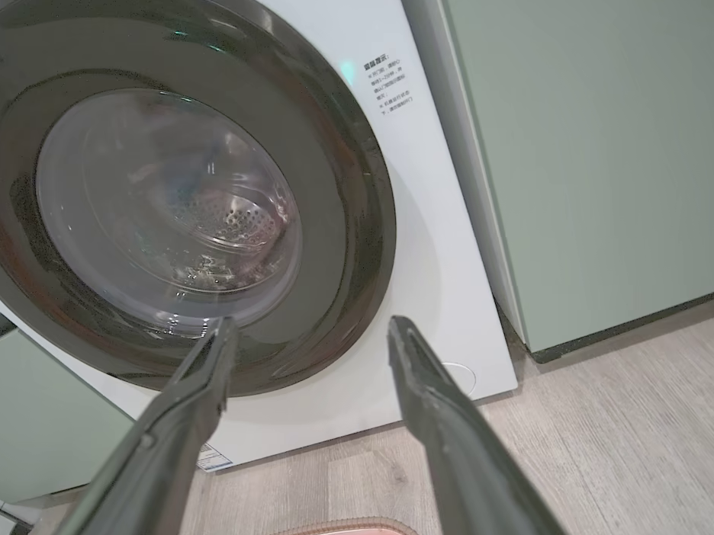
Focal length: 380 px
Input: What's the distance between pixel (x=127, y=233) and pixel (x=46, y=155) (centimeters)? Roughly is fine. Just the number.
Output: 12
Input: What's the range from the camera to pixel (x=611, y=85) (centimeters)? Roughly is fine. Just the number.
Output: 39
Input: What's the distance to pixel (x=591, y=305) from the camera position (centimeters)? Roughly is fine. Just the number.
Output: 55
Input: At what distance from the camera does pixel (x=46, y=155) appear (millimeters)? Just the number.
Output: 350
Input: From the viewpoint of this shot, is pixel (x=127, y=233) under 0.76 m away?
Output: Yep.
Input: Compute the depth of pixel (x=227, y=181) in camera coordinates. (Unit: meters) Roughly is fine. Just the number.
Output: 0.41
